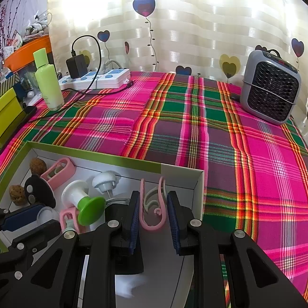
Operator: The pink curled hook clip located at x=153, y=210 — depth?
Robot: Roughly 11.9 centimetres.
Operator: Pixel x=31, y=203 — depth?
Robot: Roughly 10.9 centimetres.
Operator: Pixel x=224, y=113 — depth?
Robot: Roughly 23.2 centimetres.
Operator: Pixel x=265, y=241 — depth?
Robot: Roughly 9.7 centimetres.
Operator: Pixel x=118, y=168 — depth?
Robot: Roughly 14.2 centimetres.
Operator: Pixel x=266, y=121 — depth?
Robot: Roughly 22.4 centimetres.
